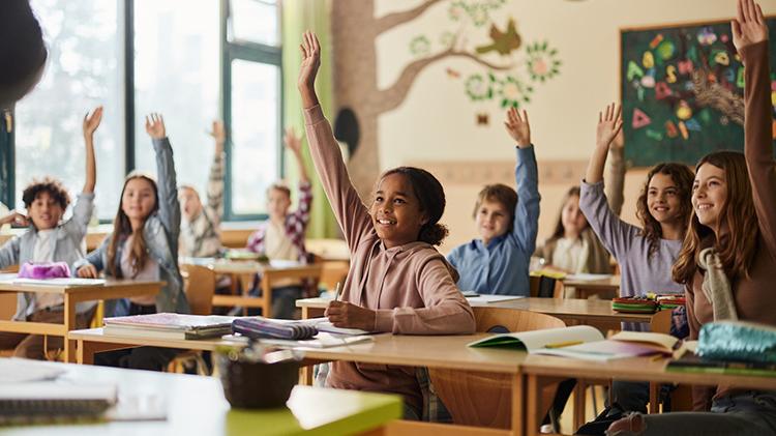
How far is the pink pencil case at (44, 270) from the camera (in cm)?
429.7
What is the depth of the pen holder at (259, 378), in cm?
151.0
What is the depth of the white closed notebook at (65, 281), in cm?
409.4
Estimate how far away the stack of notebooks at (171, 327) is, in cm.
254.7
